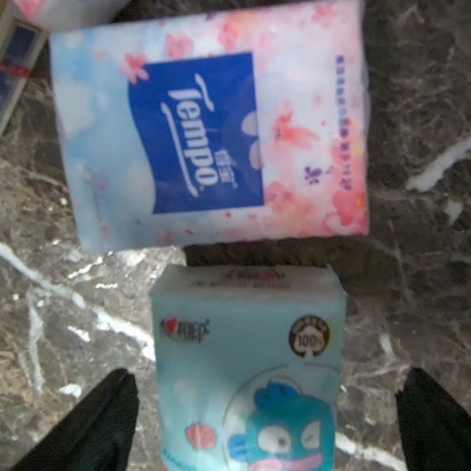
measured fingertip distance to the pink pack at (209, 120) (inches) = 2.8
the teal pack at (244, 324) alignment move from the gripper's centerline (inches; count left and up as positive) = 0.2, 0.9
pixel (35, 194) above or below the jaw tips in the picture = above
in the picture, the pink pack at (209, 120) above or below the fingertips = above
